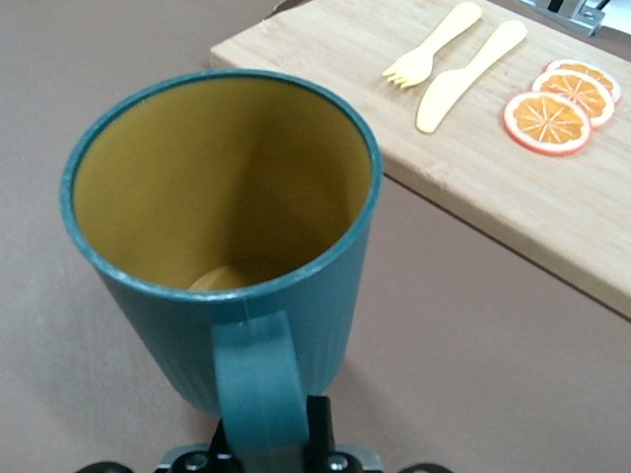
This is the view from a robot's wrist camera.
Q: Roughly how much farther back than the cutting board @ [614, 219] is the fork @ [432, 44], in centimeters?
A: 8.6
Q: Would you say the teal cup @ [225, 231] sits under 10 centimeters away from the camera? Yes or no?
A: No.
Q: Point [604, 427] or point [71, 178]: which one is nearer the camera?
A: point [71, 178]
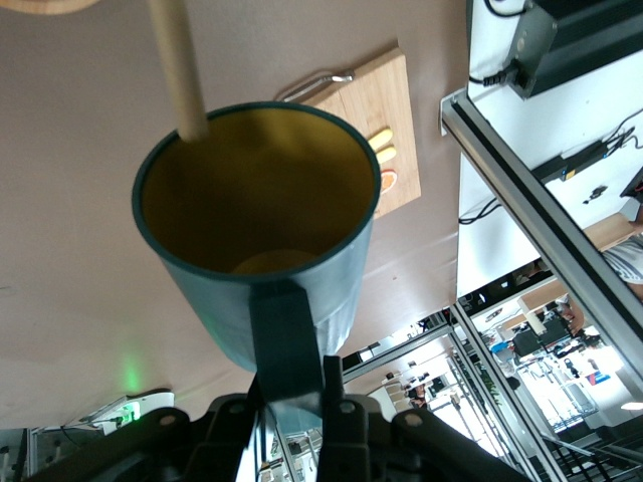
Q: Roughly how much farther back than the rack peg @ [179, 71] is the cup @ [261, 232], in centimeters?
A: 8.4
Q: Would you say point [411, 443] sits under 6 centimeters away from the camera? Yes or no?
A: No.
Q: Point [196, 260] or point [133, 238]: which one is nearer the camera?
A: point [196, 260]
